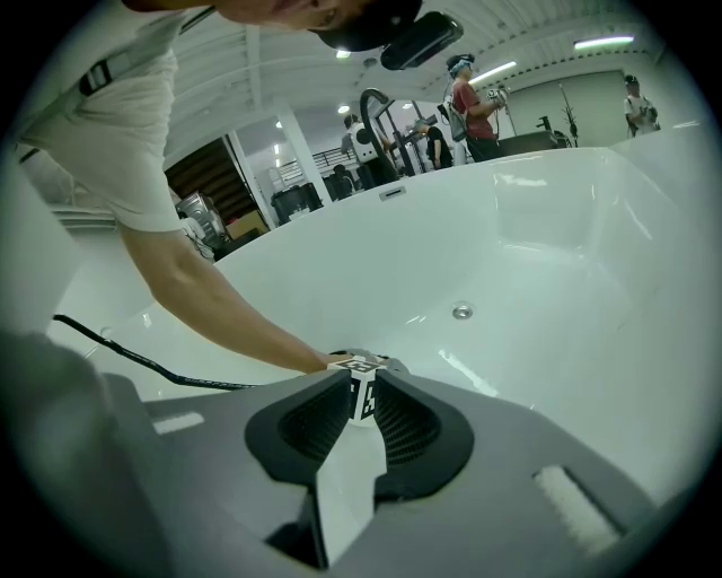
Q1. Please report the distance between the lens and the round fitting seen at (460, 312). In centimeters, please. Leave out the unit.
A1. 51.5

Q2. The surface at (340, 168) is further than the surface at (474, 256) by how much? In centimeters, please. Leave out the unit.
A2. 213.2

Q3. Could you tell me how far apart the surface at (316, 287) and the round fitting seen at (460, 312) really are? In centimeters, please. Leave out the unit.
A3. 46.5

Q4. Estimate the camera's range to the surface at (437, 239). In centimeters, please. Leave out the unit.
A4. 58.2

Q5. Give an estimate of the distance between the surface at (437, 239) and the surface at (474, 256). In centimeters, please. Leave out the unit.
A5. 23.4

Q6. If you measured straight from the surface at (340, 168) to the surface at (230, 165) with a ruler, what would you get? In centimeters, please. Leave out the unit.
A6. 210.3

Q7. What's the z-distance of the surface at (260, 296) from the camera? In centimeters, please. Leave out the unit.
A7. 41.4

